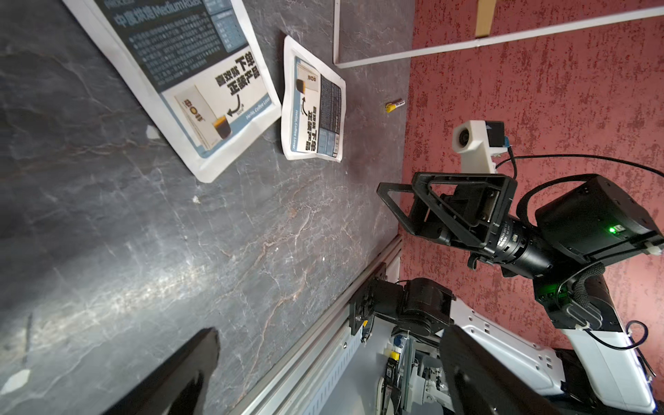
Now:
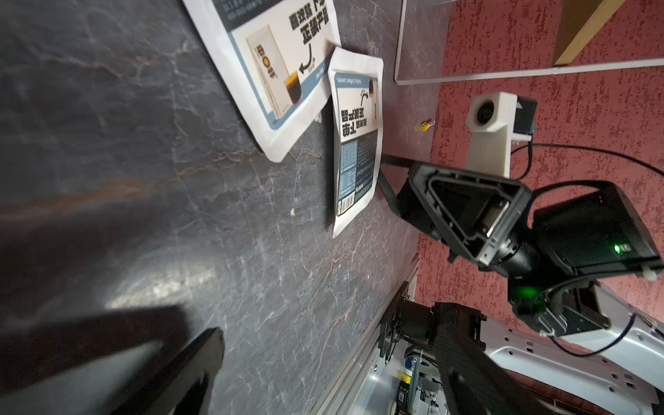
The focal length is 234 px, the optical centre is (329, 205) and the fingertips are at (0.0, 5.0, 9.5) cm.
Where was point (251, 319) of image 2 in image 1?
[153, 300]
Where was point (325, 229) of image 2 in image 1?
[248, 214]
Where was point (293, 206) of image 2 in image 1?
[195, 194]
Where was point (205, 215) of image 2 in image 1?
[68, 206]
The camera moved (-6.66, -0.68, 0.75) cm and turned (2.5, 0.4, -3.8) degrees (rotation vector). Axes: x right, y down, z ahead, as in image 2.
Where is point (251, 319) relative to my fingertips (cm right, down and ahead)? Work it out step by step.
Same point in image 1: (153, 300)
Lens distortion: small
Without the rotation = (153, 300) rotated by (-2.5, -0.4, 3.8) degrees = (141, 300)
Shift in x = 141 - 251 = -110 px
Pixels from centre = 141 - 329 = -188 px
Depth = (focal length · move right - pixels from centre · move ahead) / shift = (234 · (-6.66) - (-188) · 0.75) / (-110) = (-1558.44 - (-141)) / (-110) = -1417.44 / (-110) = 12.9 cm
Right of the camera ≈ -4.3 cm
Down from the camera ≈ 5.9 cm
Offset = (right, down, depth) - fingertips = (-4.3, 5.9, 12.9) - (0.0, 5.0, 9.5) = (-4.3, 0.9, 3.4) cm
Would closing now pinch that exact spot? no
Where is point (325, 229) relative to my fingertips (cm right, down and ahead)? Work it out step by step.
Same point in image 1: (248, 214)
Lens distortion: small
Without the rotation = (248, 214) rotated by (-2.5, -0.4, 3.8) degrees = (245, 219)
Shift in x = 245 - 325 = -80 px
Pixels from centre = 245 - 329 = -84 px
Depth = (focal length · move right - pixels from centre · move ahead) / shift = (234 · (-6.66) - (-84) · 0.75) / (-80) = (-1558.44 - (-63)) / (-80) = -1495.44 / (-80) = 18.7 cm
Right of the camera = (x - centre x) · depth / focal length = (325 - 329) · 18.7 / 234 = -0.3 cm
Down from the camera = (y - centre y) · depth / focal length = (229 - 205) · 18.7 / 234 = 1.9 cm
Offset = (right, down, depth) - fingertips = (-0.3, 1.9, 18.7) - (0.0, 5.0, 9.5) = (-0.3, -3.1, 9.2) cm
Would closing now pinch that exact spot? no
